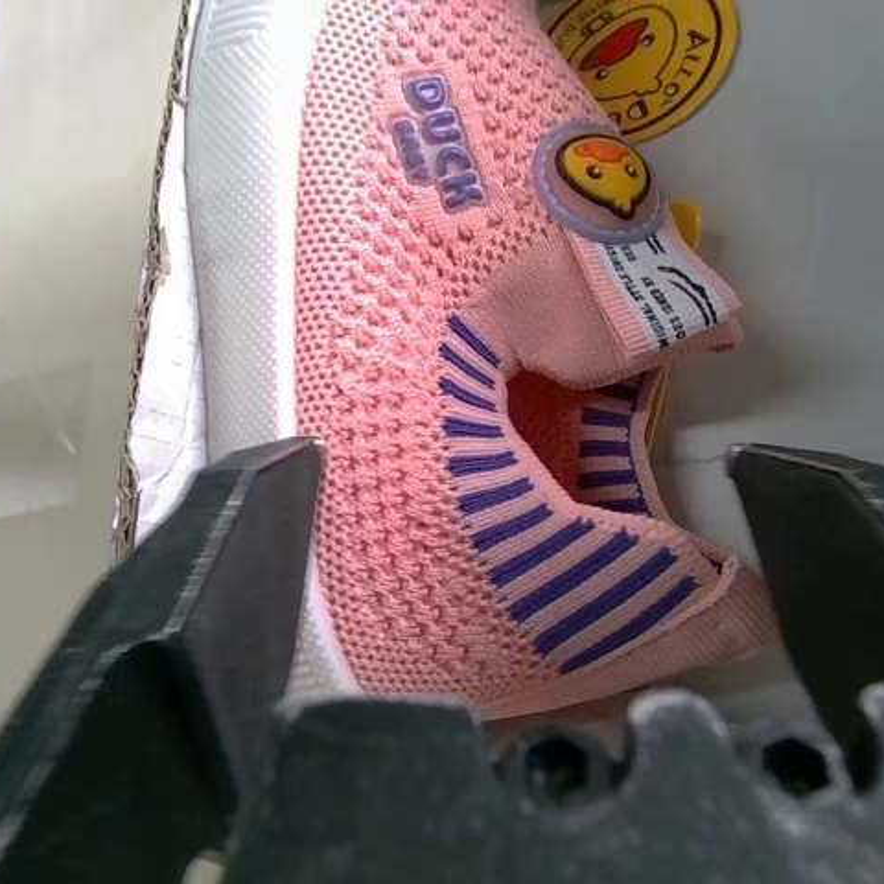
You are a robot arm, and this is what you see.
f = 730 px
measured distance the pink shoe at (490, 266) to the round yellow sticker at (651, 56) = 0.073 meters
the yellow duck sticker at (601, 166) grip opening = 0.016 meters
nearer item, the round yellow sticker at (651, 56) vs the pink shoe = the pink shoe
